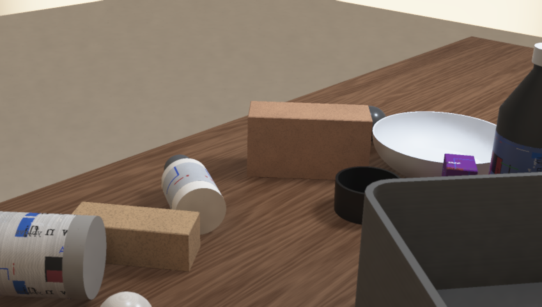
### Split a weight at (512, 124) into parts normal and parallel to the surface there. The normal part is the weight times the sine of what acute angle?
about 0°

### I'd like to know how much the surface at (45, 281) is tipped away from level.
about 86°

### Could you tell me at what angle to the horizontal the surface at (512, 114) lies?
about 60°

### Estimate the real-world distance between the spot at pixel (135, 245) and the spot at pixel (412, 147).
about 38 centimetres

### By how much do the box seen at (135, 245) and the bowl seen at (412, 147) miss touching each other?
about 23 centimetres

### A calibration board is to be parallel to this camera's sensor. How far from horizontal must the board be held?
about 67°

